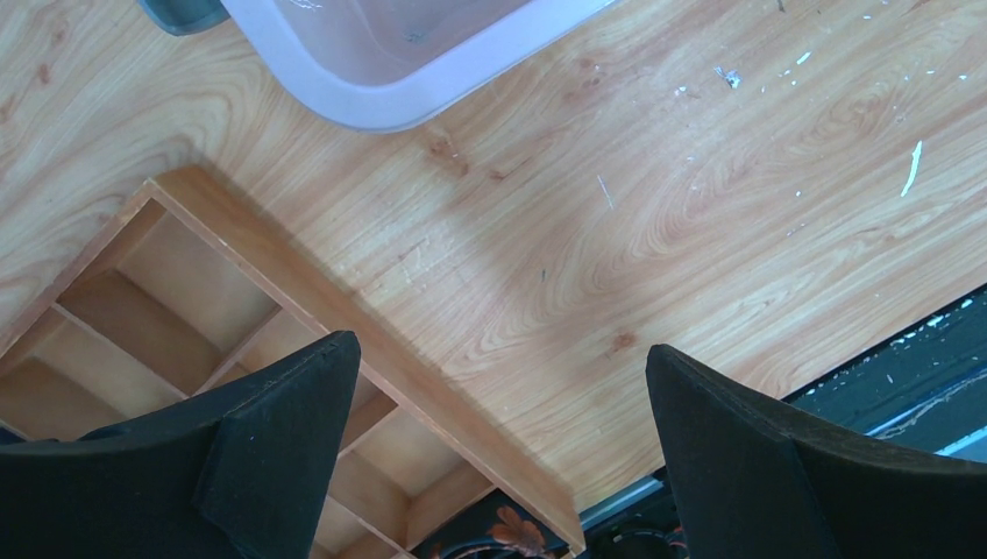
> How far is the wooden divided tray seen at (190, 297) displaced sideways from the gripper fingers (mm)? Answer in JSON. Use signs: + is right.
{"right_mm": -193}
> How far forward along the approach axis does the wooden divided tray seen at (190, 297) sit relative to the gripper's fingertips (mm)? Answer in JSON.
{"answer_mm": 105}
